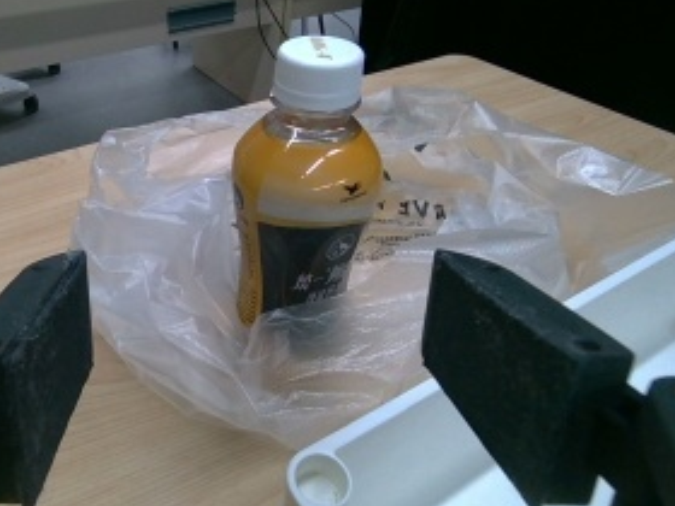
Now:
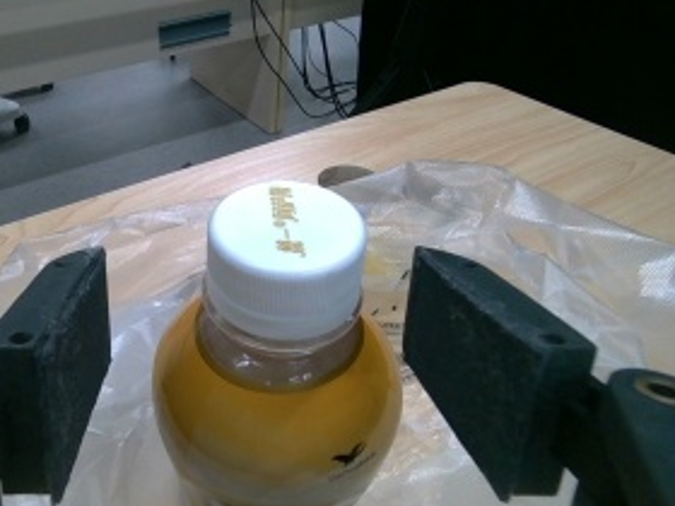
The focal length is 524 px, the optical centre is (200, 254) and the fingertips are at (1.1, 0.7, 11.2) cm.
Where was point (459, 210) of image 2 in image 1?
[432, 122]
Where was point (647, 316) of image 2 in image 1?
[564, 195]
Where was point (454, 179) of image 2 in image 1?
[428, 99]
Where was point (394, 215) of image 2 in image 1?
[383, 125]
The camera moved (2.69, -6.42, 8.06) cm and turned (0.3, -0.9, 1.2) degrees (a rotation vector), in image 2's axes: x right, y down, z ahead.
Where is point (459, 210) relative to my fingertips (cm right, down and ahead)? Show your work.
Same point in image 1: (432, 122)
Lens distortion: small
With the camera's turn undone = (432, 122) rotated by (-0.3, 0.9, -1.2) degrees = (439, 119)
Parallax in y = 119 − 210 = -91 px
Pixels from centre = 119 − 254 = -135 px
Depth = (focal length × move down − pixels from centre × move ahead) / parallax = (524 × (-6.42) − (-135) × 8.06) / (-91) = (-3364.08 − (-1088.1)) / (-91) = -2275.98 / (-91) = 25.0 cm
Right of the camera = (x − centre x) × depth / focal length = (459 − 200) × 25.0 / 524 = 12.4 cm
Down from the camera = (y − centre y) × depth / focal length = (210 − 254) × 25.0 / 524 = -2.1 cm
Offset = (right, down, depth) − fingertips = (12.4, -2.1, 25.0) − (1.1, 0.7, 11.2) = (11.3, -2.8, 13.8) cm
Would the fingertips close on that exact spot? no
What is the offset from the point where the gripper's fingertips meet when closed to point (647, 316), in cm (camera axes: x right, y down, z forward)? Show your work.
Same point in image 1: (564, 195)
Lens distortion: small
With the camera's turn undone = (564, 195) rotated by (-0.3, 0.9, -1.2) degrees = (575, 189)
Parallax in y = 189 − 316 = -127 px
Pixels from centre = 189 − 254 = -65 px
Depth = (focal length × move down − pixels from centre × move ahead) / parallax = (524 × (-6.42) − (-65) × 8.06) / (-127) = (-3364.08 − (-523.9)) / (-127) = -2840.18 / (-127) = 22.4 cm
Right of the camera ≈ 19.3 cm
Down from the camera ≈ 2.7 cm
Offset = (right, down, depth) − fingertips = (19.3, 2.7, 22.4) − (1.1, 0.7, 11.2) = (18.2, 2.0, 11.2) cm
Would the fingertips close on that exact spot? no
